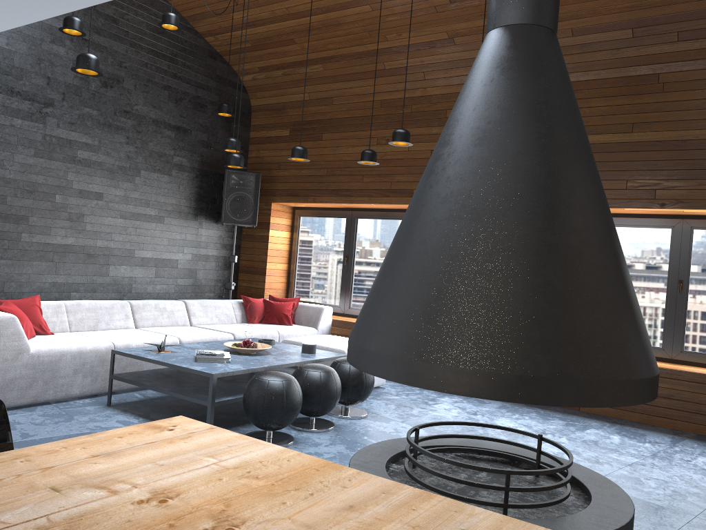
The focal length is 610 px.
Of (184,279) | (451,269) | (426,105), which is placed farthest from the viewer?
(184,279)

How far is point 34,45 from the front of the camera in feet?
19.5

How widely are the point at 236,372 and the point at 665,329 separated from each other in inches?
165

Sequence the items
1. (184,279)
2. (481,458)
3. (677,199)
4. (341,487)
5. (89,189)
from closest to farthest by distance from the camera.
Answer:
(341,487)
(481,458)
(677,199)
(89,189)
(184,279)

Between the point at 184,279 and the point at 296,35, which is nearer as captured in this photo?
the point at 296,35

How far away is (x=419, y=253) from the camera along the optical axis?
7.19ft

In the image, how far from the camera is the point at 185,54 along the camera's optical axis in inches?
294

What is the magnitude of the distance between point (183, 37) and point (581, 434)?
6184 millimetres

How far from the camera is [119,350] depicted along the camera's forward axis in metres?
4.68

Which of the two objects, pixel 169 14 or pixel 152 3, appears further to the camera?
pixel 152 3

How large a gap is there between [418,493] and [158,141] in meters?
6.60

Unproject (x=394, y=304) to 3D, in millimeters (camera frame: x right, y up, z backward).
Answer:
(146, -146, -2183)

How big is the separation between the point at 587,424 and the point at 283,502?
4676 mm

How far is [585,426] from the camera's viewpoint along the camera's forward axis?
527 cm

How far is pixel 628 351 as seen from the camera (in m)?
2.02

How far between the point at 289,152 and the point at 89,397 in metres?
4.25

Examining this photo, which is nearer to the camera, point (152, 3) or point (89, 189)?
point (89, 189)

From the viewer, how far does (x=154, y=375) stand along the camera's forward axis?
477 cm

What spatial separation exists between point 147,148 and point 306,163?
195 cm

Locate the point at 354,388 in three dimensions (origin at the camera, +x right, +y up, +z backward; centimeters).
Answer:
(1, -98, -484)

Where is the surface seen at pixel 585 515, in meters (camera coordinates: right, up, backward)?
(0.82, -0.89, -2.16)

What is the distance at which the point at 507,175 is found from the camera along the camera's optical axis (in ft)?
6.99

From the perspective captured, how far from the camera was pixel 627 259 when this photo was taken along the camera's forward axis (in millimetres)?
6135
